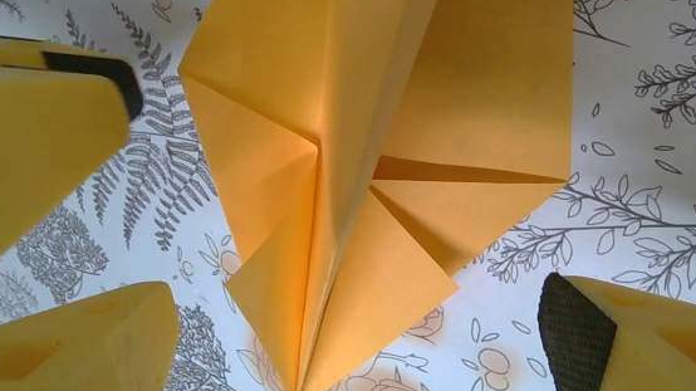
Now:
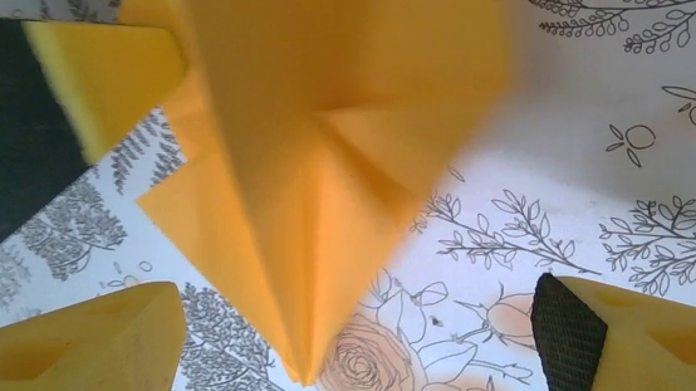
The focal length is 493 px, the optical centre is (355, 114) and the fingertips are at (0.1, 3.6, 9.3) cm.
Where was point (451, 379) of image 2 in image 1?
[366, 372]
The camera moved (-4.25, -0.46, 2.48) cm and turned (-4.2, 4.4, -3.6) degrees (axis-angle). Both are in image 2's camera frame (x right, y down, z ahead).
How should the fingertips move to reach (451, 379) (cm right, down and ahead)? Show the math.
In image 1: (366, 372)
Lens distortion: small
Without the rotation = (366, 372) rotated by (4.2, -4.4, 3.6) degrees = (314, 327)
Shift in x = 314 - 451 = -137 px
Pixels from centre = 314 - 355 = -41 px
Depth = (focal length * move right - pixels from centre * move ahead) / shift = (493 * (-4.25) - (-41) * 2.48) / (-137) = (-2095.25 - (-101.68)) / (-137) = -1993.57 / (-137) = 14.6 cm
Right of the camera = (x - centre x) * depth / focal length = (451 - 355) * 14.6 / 493 = 2.8 cm
Down from the camera = (y - centre y) * depth / focal length = (379 - 114) * 14.6 / 493 = 7.8 cm
From the fingertips = (right, down, depth) - fingertips = (2.8, 7.8, 14.6) - (0.1, 3.6, 9.3) = (2.7, 4.2, 5.3) cm
Would closing now pinch that exact spot? no
